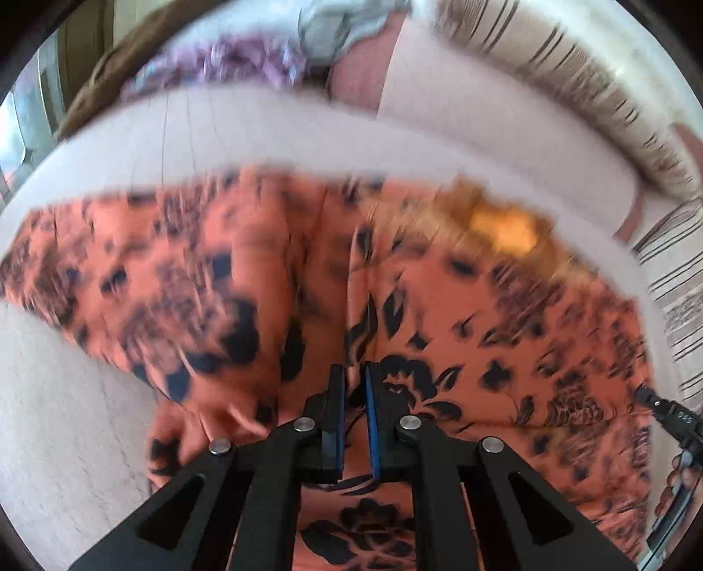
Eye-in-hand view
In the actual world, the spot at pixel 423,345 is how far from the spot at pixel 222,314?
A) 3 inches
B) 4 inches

B

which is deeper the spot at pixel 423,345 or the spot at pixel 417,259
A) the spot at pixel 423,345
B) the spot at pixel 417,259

B

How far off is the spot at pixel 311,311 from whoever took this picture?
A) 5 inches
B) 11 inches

A

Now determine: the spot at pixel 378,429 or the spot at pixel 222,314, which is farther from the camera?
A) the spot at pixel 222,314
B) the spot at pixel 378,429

A

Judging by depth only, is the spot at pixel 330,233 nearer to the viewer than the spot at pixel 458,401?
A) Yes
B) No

B

